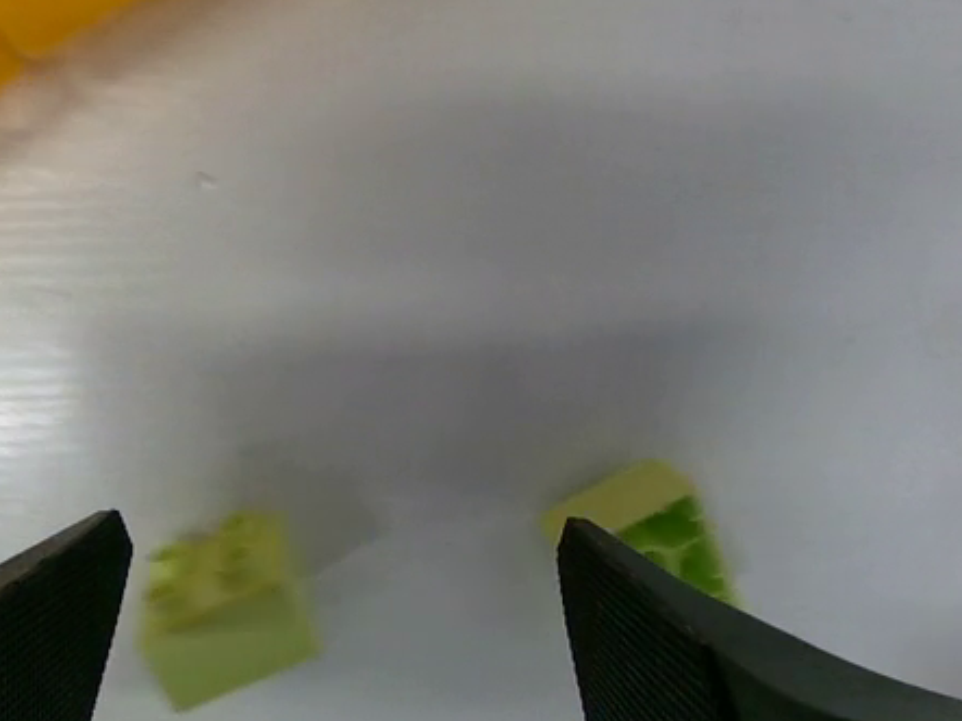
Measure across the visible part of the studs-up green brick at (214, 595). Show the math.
Actual size ≈ 3.5 cm
Opposite edges: (189, 537), (251, 681)
Size in the image = √((251 − 189)² + (681 − 537)²) = 157 px
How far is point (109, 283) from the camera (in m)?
0.168
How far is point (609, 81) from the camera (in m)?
0.168
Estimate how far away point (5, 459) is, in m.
0.177
